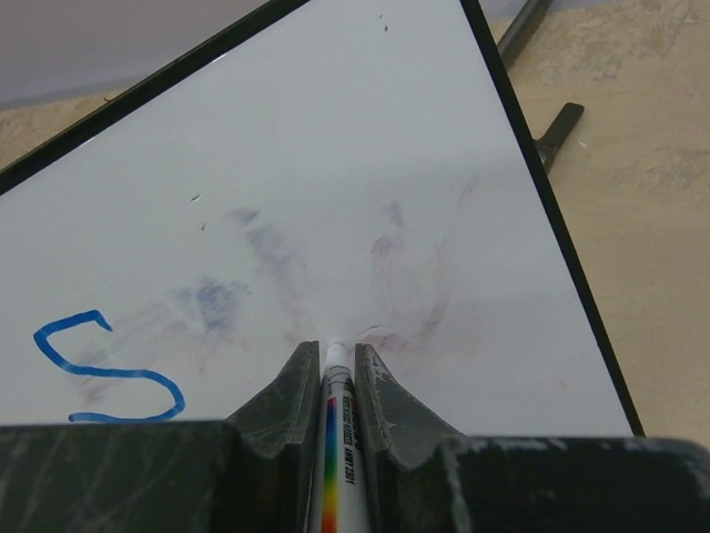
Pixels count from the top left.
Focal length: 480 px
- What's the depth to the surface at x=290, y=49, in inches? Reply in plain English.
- From the viewpoint of this photo, the surface at x=290, y=49 is 5.8 in away.
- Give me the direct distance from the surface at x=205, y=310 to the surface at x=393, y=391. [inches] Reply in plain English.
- Straight-line distance, the surface at x=205, y=310 to the surface at x=393, y=391: 3.5 in.
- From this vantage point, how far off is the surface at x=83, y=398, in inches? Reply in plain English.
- The distance from the camera to the surface at x=83, y=398 is 6.6 in.
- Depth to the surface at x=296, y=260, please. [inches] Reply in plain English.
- From the lens, the surface at x=296, y=260 is about 6.7 in away.
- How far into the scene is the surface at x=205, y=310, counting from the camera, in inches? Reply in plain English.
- Relative to the camera, the surface at x=205, y=310 sits at a depth of 6.6 in.
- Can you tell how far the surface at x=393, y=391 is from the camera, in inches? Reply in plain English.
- Measured from the camera, the surface at x=393, y=391 is 4.1 in away.
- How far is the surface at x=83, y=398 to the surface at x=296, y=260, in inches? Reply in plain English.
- The Euclidean distance from the surface at x=83, y=398 to the surface at x=296, y=260 measures 3.5 in.
